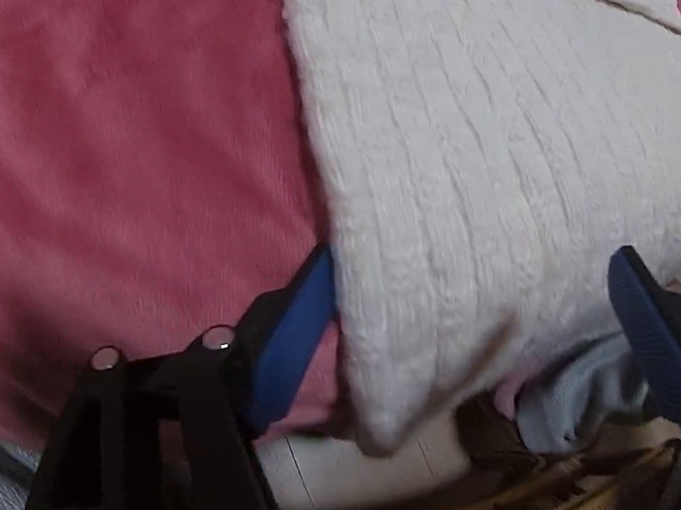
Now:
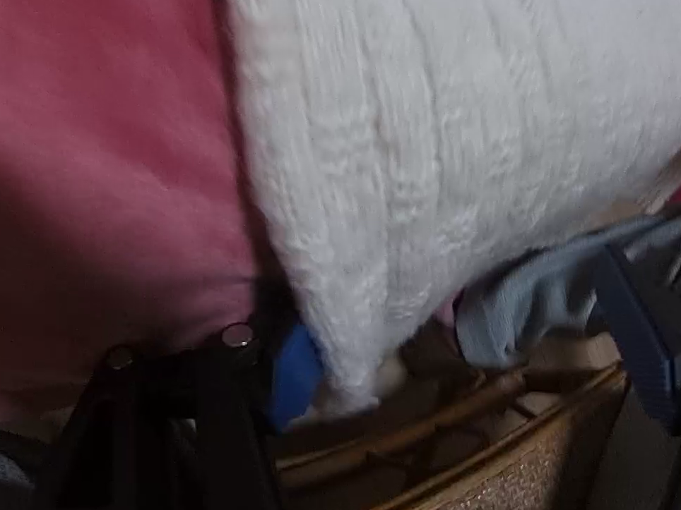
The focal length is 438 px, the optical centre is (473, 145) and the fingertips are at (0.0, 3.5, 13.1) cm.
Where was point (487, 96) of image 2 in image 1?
[512, 231]
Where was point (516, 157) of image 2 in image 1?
[539, 274]
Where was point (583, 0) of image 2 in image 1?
[601, 134]
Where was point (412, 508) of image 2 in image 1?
out of view
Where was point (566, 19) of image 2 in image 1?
[581, 155]
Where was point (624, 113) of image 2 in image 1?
[644, 222]
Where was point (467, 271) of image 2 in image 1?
[505, 361]
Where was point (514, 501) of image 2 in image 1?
out of view
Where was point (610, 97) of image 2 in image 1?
[626, 213]
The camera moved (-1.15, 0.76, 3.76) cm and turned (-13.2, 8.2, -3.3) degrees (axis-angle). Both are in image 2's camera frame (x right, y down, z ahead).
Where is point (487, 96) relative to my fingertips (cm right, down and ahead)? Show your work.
Same point in image 1: (512, 231)
Lens distortion: small
Corrected for the turn = (512, 231) rotated by (13.2, -8.2, 3.3) degrees = (447, 129)
Shift in x = 447 − 487 = -40 px
Pixels from centre = 447 − 473 = -26 px
Depth = (focal length × move right − pixels from centre × move ahead) / shift = (438 × (-1.15) − (-26) × 3.76) / (-40) = (-503.7 − (-97.76)) / (-40) = -405.94 / (-40) = 10.1 cm
Right of the camera = (x − centre x) × depth / focal length = (487 − 473) × 10.1 / 438 = 0.3 cm
Down from the camera = (y − centre y) × depth / focal length = (96 − 145) × 10.1 / 438 = -1.1 cm
From the fingertips = (right, down, depth) − fingertips = (0.3, -1.1, 10.1) − (0.0, 3.5, 13.1) = (0.3, -4.6, -3.0) cm
Between the fingers? no
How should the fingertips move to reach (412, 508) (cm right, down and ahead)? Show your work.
Same point in image 1: out of view, so can't triangulate
Depth by eye ≈ 14.3 cm
Right of the camera ≈ -2.8 cm
Down from the camera ≈ 16.2 cm
From the fingertips = (right, down, depth) − fingertips = (-2.8, 16.2, 14.3) − (0.0, 3.5, 13.1) = (-2.8, 12.7, 1.2) cm
Between the fingers? no
